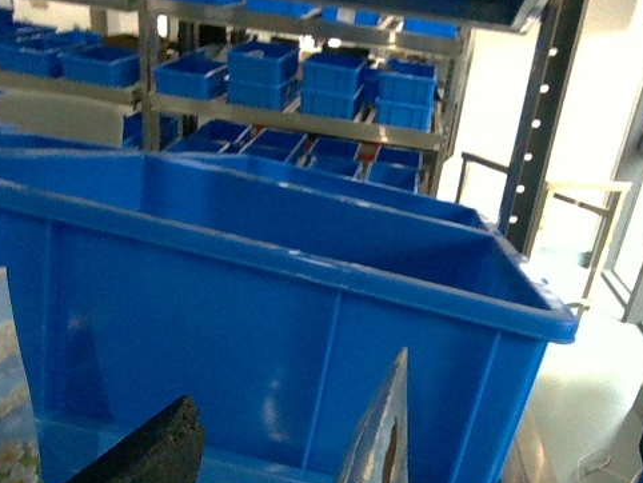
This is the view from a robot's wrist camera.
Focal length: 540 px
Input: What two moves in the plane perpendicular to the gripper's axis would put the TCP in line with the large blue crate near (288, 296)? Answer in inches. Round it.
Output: Left 3 in; down 4 in.
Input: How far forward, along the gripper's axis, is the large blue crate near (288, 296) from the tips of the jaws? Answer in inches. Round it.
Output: 8 in.
